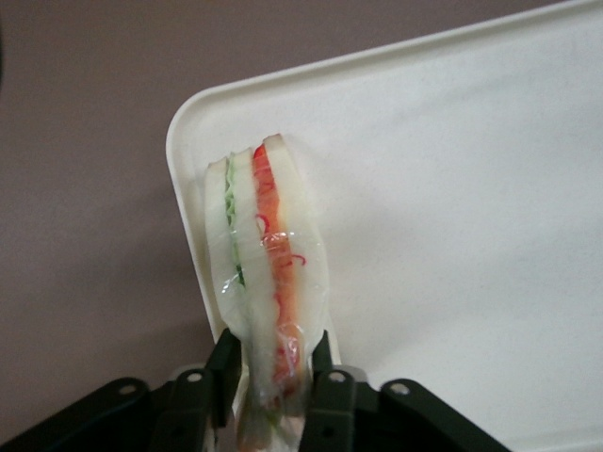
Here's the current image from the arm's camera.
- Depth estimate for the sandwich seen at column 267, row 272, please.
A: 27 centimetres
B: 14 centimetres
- B
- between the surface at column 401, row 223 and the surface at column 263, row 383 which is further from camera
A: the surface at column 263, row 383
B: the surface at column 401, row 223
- B
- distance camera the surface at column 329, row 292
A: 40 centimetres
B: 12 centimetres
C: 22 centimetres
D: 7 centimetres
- C
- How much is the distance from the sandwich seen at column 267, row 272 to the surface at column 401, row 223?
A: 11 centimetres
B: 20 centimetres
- A
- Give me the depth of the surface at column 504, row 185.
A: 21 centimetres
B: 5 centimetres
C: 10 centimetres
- A
